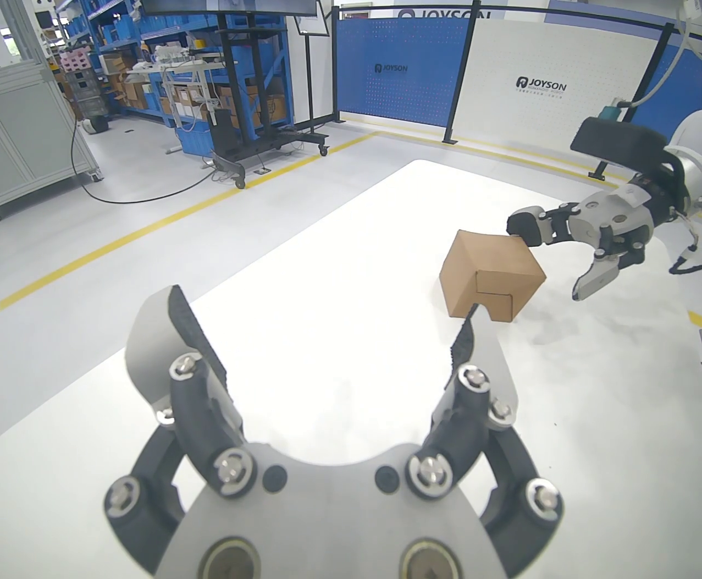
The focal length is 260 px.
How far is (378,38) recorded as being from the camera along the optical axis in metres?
2.696

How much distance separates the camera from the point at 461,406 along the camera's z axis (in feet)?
0.258

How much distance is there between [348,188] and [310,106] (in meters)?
1.535

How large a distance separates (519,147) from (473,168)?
0.693 metres

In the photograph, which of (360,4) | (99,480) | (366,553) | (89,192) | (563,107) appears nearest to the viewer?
(366,553)

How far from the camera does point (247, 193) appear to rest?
1907 mm

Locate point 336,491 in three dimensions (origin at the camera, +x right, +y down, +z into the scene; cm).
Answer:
(-0.3, 4.3, 5.4)

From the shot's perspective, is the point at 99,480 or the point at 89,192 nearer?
the point at 99,480

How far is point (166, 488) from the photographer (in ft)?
0.223

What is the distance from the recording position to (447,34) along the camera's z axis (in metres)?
2.369

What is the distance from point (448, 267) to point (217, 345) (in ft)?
1.008

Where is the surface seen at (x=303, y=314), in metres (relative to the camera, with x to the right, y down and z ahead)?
(-0.060, 0.031, 0.331)

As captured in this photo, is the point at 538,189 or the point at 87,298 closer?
the point at 87,298

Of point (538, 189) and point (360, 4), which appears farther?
point (360, 4)

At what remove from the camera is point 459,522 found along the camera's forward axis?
52 mm

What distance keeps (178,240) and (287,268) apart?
4.586 ft

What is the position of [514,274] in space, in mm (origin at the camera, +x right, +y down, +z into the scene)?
(177, -16, 291)

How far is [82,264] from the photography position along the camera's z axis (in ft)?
4.050

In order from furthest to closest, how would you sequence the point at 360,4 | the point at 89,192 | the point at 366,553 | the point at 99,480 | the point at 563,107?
the point at 360,4
the point at 563,107
the point at 89,192
the point at 99,480
the point at 366,553

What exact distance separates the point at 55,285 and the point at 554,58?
3.767m

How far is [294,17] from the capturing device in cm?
219.4

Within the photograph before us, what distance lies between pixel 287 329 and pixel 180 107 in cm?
359.6

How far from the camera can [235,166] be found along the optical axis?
1904 mm
